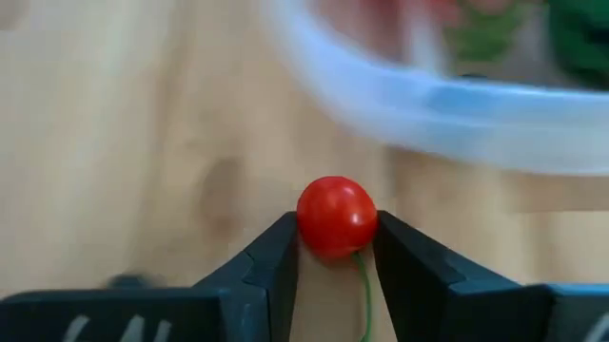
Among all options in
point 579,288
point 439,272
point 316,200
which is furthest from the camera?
point 316,200

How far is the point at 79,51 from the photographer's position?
0.151 meters

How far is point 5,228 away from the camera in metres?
0.118

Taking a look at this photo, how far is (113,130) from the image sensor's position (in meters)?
0.133

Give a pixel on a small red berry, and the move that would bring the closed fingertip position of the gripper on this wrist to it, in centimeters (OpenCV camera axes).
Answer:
(335, 218), offset (-0.3, -0.5, -1.5)

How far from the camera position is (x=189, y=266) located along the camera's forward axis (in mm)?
110

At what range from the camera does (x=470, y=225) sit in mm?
111

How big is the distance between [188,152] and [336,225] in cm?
7.1

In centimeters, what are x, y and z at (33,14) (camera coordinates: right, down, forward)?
(-14.6, -8.3, 16.2)

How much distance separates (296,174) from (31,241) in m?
0.103

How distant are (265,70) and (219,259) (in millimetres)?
85

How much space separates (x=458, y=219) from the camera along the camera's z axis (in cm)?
11.2

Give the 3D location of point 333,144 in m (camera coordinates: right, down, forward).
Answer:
(0.010, -0.011, 0.126)

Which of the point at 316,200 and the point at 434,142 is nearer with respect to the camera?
the point at 316,200

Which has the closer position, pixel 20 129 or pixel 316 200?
pixel 316 200

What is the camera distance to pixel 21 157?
12.9cm

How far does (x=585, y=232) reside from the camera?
108 mm

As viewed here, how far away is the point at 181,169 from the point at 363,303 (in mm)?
86
